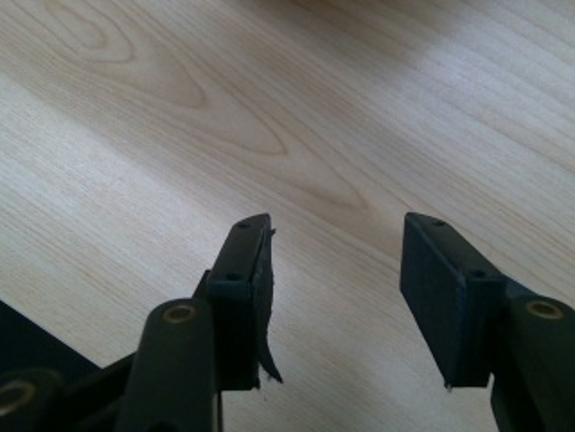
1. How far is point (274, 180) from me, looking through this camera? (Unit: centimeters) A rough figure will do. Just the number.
16
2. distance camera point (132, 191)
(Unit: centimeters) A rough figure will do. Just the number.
17
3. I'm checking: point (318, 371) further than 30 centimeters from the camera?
no
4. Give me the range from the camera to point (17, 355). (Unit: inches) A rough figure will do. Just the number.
7
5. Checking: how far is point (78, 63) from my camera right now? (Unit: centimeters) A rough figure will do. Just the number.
17
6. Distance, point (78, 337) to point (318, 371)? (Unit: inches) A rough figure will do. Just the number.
4
